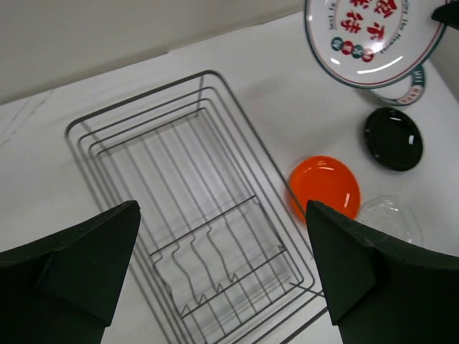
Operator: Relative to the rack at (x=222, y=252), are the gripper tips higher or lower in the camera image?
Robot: In the camera image, the gripper tips appear higher than the rack at (x=222, y=252).
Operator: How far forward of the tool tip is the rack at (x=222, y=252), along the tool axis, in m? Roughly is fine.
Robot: The rack at (x=222, y=252): 0.12 m.
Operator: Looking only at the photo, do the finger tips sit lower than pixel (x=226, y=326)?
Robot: No.
